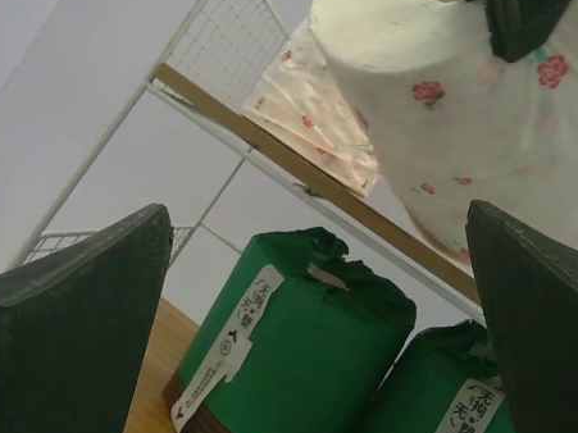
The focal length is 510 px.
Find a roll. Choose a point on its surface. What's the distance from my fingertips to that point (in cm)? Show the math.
Where the fingertips would meet: pixel (315, 214), depth ≈ 14.9 cm
Roll: pixel (303, 333), depth ≈ 26.5 cm
Ahead = object depth - fingertip depth = 26.5 - 14.9 = 11.6 cm
Right of the fingertips ≈ -1.2 cm
Down from the fingertips ≈ 7.9 cm
Distance = √(ahead² + right² + down²) = √(11.6² + (-1.2)² + 7.9²) = 14.1 cm
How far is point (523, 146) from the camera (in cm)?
15.2
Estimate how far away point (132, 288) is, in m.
0.119
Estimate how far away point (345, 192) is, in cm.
22.2
